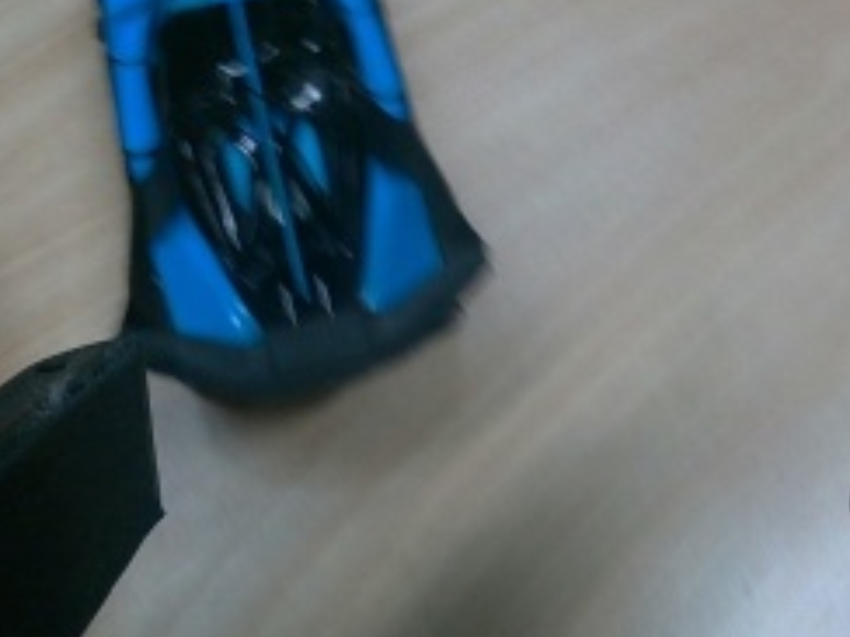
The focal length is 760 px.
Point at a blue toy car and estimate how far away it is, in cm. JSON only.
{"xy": [308, 255], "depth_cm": 15.2}
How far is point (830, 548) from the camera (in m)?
0.15
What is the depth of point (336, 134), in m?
0.16
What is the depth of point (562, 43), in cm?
19.6
